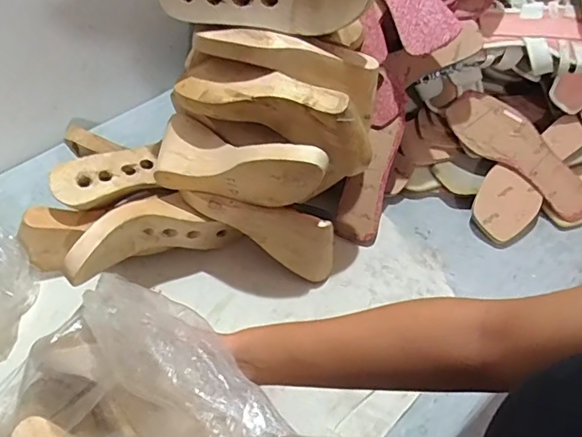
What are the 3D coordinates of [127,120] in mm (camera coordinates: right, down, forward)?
(-269, -162, 844)

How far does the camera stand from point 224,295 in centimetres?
65.0

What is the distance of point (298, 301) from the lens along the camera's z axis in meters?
0.641

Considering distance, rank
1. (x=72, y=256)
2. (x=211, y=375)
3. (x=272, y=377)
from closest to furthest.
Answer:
(x=211, y=375), (x=272, y=377), (x=72, y=256)

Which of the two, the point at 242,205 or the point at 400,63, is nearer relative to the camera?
the point at 242,205

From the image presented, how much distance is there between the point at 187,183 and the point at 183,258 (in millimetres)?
119

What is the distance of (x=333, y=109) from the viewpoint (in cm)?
53.5

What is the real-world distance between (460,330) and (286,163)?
9.92 inches

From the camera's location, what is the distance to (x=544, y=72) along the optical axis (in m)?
0.725

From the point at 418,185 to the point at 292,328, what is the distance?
387 mm

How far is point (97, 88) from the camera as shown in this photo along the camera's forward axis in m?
0.800

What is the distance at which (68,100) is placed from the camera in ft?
2.582

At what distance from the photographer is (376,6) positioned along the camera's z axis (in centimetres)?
68.8

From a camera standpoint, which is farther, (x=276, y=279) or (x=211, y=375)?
(x=276, y=279)

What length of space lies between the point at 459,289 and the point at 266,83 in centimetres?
35.7

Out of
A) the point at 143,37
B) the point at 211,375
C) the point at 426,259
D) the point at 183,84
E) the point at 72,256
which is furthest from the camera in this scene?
the point at 143,37

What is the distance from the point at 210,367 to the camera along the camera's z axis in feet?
1.193

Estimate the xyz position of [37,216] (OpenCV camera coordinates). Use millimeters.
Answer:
(-302, -3, 612)

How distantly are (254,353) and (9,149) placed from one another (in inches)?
21.77

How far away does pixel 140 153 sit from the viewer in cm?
67.7

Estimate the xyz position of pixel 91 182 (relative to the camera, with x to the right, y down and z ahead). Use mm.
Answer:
(-245, -44, 629)

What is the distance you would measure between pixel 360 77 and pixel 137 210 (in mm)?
298

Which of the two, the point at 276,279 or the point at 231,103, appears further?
the point at 276,279
